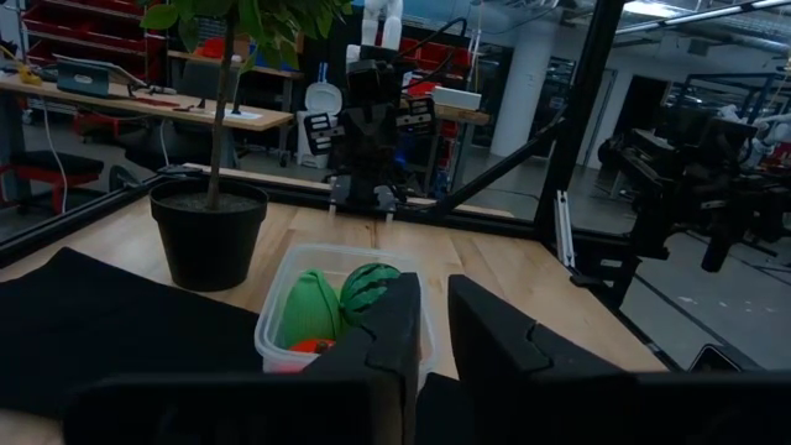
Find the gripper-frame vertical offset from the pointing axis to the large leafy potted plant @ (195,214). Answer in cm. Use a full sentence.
The up/down offset of the large leafy potted plant @ (195,214) from the tool axis, in the gripper's frame, is 7.0 cm down.
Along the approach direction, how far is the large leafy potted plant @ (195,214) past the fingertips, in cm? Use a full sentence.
The approach-axis offset between the TCP and the large leafy potted plant @ (195,214) is 28.2 cm.
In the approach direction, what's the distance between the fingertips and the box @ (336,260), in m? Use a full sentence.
Depth-wise, along the approach, the box @ (336,260) lies in front of the fingers by 0.278 m.
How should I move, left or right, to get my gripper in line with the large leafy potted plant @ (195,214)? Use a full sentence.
In this image, the large leafy potted plant @ (195,214) sits on the gripper's left.
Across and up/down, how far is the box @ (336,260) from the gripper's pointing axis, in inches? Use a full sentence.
The alignment correction needed for the box @ (336,260) in the gripper's own frame is 2.9 in to the left and 4.6 in down.
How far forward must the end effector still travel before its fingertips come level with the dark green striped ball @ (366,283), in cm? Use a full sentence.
The forward offset of the dark green striped ball @ (366,283) from the gripper's fingertips along the gripper's pointing direction is 19.3 cm.
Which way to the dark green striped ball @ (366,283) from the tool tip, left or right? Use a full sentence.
To line up with the dark green striped ball @ (366,283), the gripper must shift left.
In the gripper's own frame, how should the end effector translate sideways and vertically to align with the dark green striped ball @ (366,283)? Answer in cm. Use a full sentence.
To center the dark green striped ball @ (366,283) on the tool axis, the gripper moves 3.7 cm to the left and 9.9 cm down.
